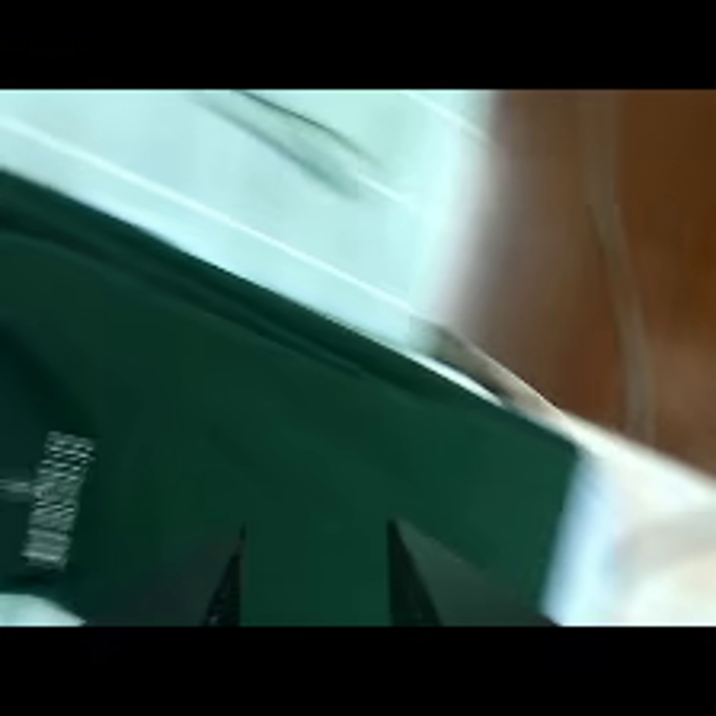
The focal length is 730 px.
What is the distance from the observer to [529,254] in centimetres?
45.1

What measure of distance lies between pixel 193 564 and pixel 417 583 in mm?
50

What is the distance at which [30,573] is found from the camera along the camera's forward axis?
340 mm

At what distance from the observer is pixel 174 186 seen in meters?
0.38

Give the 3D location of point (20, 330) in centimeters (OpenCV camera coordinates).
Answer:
(-13.1, -3.0, 33.1)

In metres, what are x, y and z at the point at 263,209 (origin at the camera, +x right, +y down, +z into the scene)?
(-0.026, -0.102, 0.397)

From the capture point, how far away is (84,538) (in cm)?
34.4

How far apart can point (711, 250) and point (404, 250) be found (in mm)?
215

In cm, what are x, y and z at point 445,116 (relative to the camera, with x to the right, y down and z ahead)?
(7.8, -16.4, 42.6)

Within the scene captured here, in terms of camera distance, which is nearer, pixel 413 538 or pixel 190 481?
pixel 413 538

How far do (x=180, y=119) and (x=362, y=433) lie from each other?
18.8cm

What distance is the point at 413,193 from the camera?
1.393ft

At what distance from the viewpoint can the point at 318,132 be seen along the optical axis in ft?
1.32

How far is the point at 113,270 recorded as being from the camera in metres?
0.34

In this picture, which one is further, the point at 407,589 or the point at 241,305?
the point at 241,305

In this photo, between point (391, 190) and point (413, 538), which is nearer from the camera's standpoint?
point (413, 538)

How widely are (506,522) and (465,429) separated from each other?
0.204 ft

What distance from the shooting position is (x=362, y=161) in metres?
0.41

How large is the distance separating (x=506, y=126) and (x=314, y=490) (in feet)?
0.81

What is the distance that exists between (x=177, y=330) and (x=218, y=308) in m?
0.02

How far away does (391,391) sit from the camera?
386 mm
